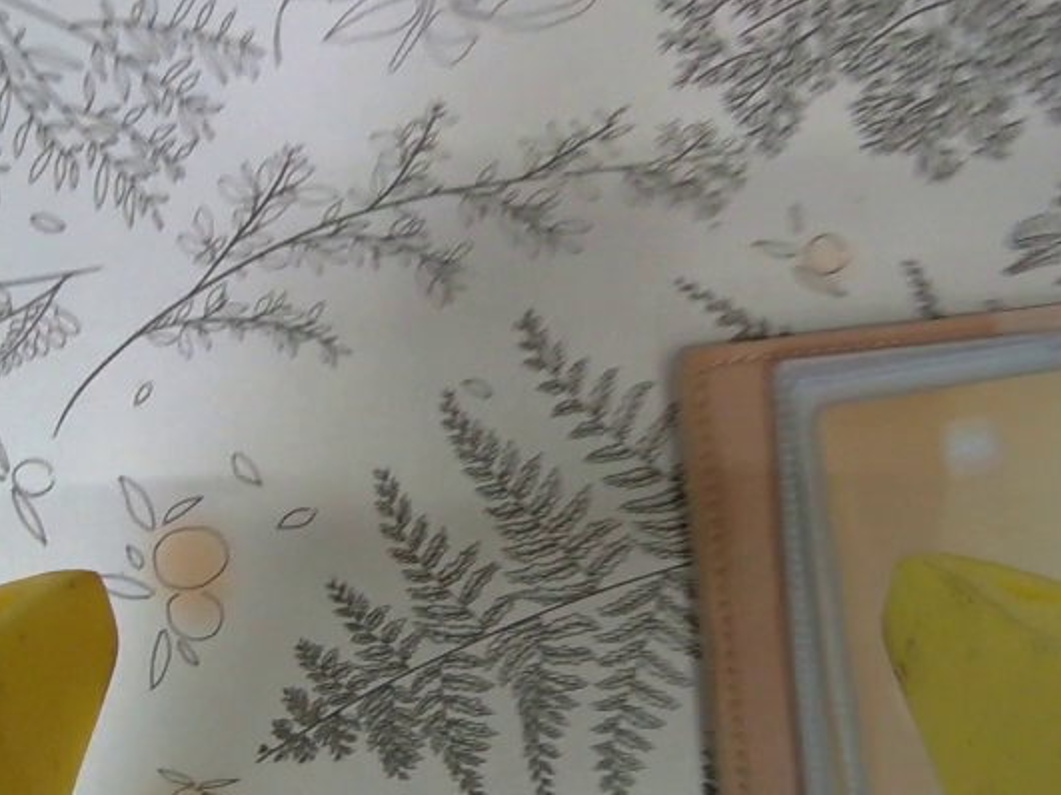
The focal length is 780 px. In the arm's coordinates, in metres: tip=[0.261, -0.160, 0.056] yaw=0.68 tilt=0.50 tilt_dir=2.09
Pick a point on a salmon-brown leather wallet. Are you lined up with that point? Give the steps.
Salmon-brown leather wallet: pixel (730, 434)
Spot straight below the gripper: (475, 520)
Error right in the image ≈ 0.045 m
Error up in the image ≈ 0.015 m
Image right, in the arm's axes = (cos(yaw), sin(yaw)) = (cos(0.68), sin(0.68)) = (0.778, 0.629)
Image up, in the arm's axes = (-sin(yaw), cos(yaw)) = (-0.629, 0.778)
Move = error right · image right + error up · image up = 0.045 · (0.778, 0.629) + 0.015 · (-0.629, 0.778) = (0.026, 0.040) m
New position = tip + move = (0.261, -0.160) + (0.026, 0.040) = (0.287, -0.120) m
Length of the move = √(0.026² + 0.040²) = 0.048 m
Lined up (within 0.02 m)? 0.048 ≥ 0.02, so no
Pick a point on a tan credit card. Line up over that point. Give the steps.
Tan credit card: pixel (984, 470)
Spot straight below the gripper: (475, 520)
Error right in the image ≈ 0.090 m
Error up in the image ≈ 0.007 m
Image right, in the arm's axes = (cos(yaw), sin(yaw)) = (cos(0.68), sin(0.68)) = (0.778, 0.629)
Image up, in the arm's axes = (-sin(yaw), cos(yaw)) = (-0.629, 0.778)
Move = error right · image right + error up · image up = 0.090 · (0.778, 0.629) + 0.007 · (-0.629, 0.778) = (0.066, 0.062) m
New position = tip + move = (0.261, -0.160) + (0.066, 0.062) = (0.327, -0.098) m
Length of the move = √(0.066² + 0.062²) = 0.091 m
Lined up before the move (within 0.02 m)? 0.091 ≥ 0.02, so no
